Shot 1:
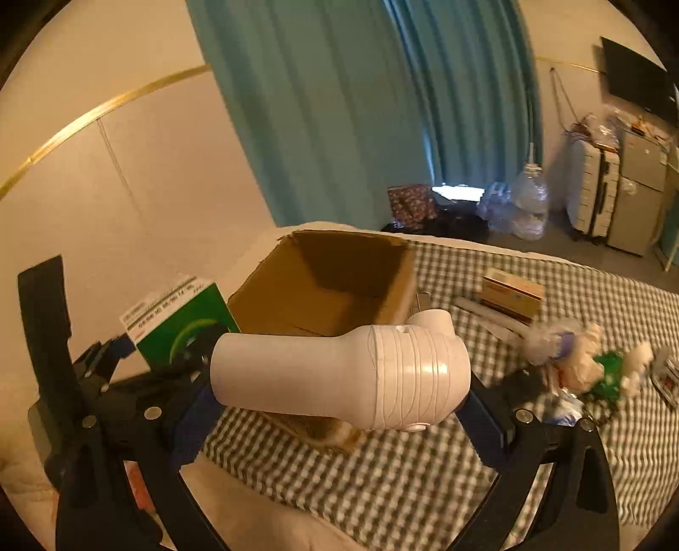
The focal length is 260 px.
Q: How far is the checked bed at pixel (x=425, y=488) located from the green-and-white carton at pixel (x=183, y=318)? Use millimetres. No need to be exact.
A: 298 mm or so.
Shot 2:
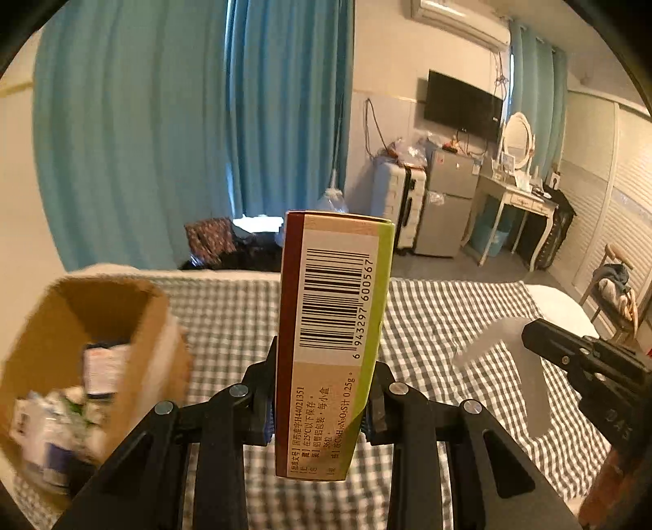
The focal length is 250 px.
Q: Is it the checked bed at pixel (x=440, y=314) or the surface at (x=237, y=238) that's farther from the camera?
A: The surface at (x=237, y=238) is deeper.
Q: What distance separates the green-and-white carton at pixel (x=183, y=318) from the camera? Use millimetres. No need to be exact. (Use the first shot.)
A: Close to 155 mm.
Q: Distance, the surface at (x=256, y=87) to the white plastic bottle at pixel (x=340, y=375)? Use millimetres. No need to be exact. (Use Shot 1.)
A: Straight line: 841 mm.
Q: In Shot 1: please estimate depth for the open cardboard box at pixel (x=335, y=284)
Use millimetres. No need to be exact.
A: Roughly 471 mm.
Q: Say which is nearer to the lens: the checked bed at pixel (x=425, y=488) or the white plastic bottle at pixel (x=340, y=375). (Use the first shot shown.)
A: The white plastic bottle, it seems.
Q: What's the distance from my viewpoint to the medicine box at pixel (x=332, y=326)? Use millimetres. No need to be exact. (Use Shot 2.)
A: Looks like 76 mm.
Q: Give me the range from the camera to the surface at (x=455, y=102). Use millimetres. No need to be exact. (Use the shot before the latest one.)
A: Estimated at 1346 mm.
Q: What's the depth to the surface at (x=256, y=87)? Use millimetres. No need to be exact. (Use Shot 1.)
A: I'd estimate 596 mm.
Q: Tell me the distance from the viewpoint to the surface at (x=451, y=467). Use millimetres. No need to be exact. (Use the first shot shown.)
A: I'd say 223 mm.
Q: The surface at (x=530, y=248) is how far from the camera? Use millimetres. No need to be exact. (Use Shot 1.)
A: 1165 mm, roughly.
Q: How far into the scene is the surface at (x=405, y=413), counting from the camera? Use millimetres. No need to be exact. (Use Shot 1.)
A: It's 77 mm away.
